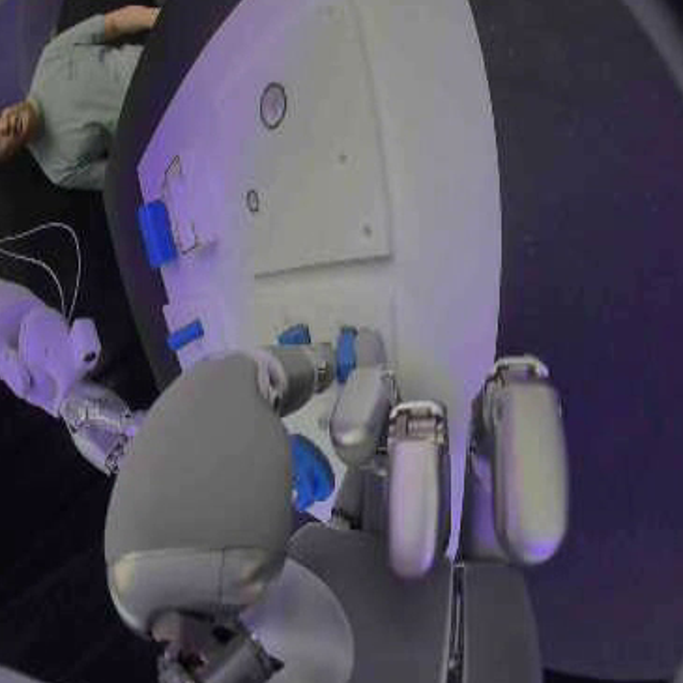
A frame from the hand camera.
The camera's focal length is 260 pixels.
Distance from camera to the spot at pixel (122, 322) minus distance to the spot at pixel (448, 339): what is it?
~59.0 cm
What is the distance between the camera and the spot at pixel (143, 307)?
~41.4 cm
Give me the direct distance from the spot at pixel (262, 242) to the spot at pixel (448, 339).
~12.2 cm
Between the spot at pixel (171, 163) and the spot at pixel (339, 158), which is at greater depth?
the spot at pixel (171, 163)
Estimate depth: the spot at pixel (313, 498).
~21.4 cm
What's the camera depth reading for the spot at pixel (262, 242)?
~15.8 cm
